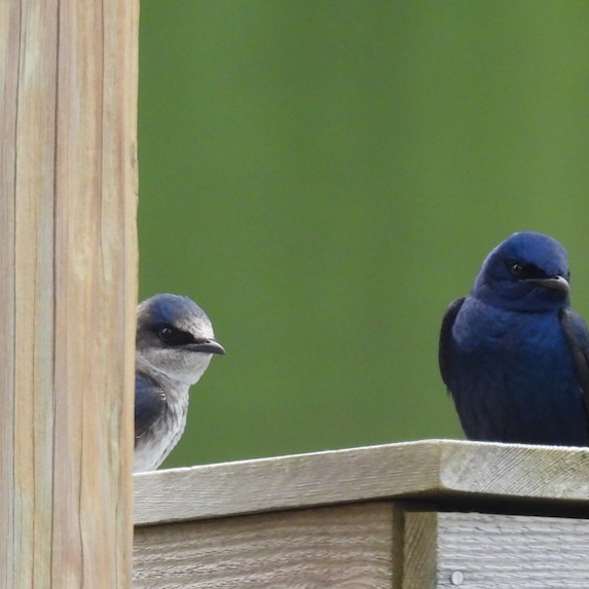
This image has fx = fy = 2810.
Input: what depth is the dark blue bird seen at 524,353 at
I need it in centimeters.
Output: 128.0 centimeters
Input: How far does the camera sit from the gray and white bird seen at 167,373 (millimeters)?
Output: 1420 millimeters
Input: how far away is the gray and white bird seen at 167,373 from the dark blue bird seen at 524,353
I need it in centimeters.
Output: 22.2 centimeters
